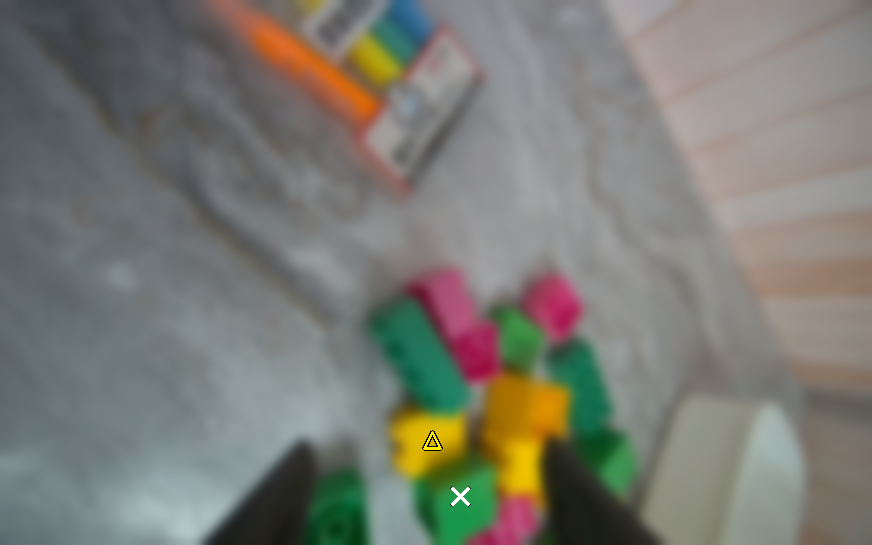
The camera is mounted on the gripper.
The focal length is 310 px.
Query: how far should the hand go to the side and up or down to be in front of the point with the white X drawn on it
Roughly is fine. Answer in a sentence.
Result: That's 2 centimeters to the right and 9 centimeters down.
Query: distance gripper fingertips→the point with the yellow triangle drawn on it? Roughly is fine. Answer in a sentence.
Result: That's about 9 centimeters.
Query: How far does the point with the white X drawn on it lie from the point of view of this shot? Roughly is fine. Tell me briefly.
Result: About 17 centimeters.
